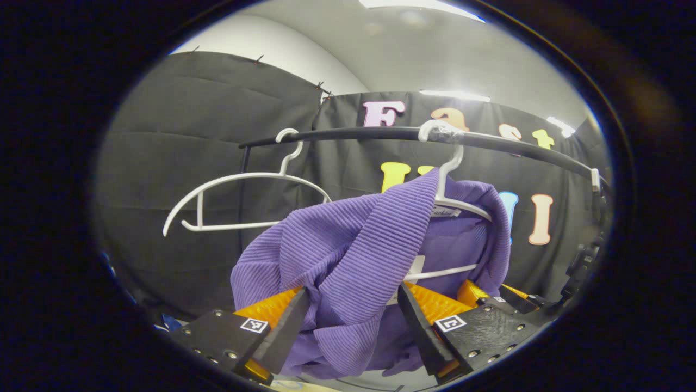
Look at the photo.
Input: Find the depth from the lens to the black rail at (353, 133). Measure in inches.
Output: 8.7 in
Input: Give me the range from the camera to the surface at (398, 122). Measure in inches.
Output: 39.3 in
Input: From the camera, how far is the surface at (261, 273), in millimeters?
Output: 133 mm
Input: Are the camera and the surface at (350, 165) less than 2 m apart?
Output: yes
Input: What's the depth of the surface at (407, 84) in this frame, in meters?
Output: 2.359 m
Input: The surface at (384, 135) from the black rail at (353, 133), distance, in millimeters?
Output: 44 mm
